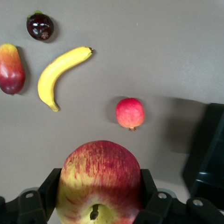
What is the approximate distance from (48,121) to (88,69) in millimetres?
184

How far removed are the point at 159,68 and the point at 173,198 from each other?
1.372 feet

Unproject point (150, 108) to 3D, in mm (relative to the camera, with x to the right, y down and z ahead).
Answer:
(108, -10, 509)

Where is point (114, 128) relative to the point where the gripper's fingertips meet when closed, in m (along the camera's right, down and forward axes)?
(0.018, -0.017, 0.356)

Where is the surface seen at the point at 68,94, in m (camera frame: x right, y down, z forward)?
(-0.119, -0.048, 0.496)

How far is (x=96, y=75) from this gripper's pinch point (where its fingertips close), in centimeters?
36.3

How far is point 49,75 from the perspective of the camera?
1.461ft

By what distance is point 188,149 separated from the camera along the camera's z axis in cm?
53.8

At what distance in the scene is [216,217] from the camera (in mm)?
91

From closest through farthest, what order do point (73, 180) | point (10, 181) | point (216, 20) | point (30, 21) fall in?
point (73, 180) → point (30, 21) → point (216, 20) → point (10, 181)

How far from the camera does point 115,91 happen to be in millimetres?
497

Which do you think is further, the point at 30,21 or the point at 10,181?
the point at 10,181

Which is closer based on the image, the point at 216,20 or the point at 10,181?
the point at 216,20

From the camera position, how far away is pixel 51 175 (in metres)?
0.139

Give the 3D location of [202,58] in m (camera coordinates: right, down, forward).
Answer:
(0.242, -0.143, 0.483)

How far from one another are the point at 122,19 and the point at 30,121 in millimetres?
369

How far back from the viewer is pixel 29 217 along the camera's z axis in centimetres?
8.5

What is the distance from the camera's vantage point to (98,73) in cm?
48.6

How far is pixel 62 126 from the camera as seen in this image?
515mm

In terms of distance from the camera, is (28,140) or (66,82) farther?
(28,140)

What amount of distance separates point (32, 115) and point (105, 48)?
27.1 cm

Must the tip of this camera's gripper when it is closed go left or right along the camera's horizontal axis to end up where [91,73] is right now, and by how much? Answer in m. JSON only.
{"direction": "left", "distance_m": 0.045}

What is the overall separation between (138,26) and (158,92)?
18.1cm

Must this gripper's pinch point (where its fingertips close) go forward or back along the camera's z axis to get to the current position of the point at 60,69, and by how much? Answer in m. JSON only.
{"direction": "forward", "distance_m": 0.282}

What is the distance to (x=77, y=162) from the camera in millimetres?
136

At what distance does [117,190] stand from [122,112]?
321 mm

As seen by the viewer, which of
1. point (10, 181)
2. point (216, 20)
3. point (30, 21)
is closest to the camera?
point (30, 21)
